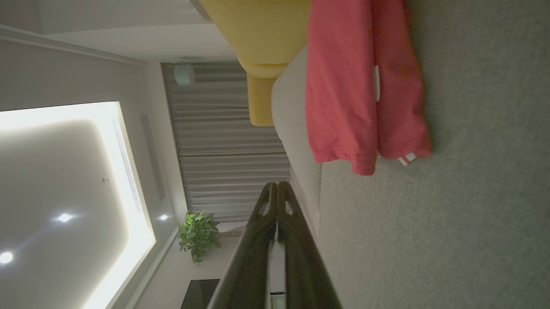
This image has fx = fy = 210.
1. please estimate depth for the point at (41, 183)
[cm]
approx. 164.8cm
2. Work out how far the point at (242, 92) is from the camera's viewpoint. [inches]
approx. 139.9in
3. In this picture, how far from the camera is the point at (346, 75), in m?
approx. 0.167m
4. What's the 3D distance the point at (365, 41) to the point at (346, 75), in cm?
approx. 2.7cm
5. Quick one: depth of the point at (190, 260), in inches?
approx. 132.0in
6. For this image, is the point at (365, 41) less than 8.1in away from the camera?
yes
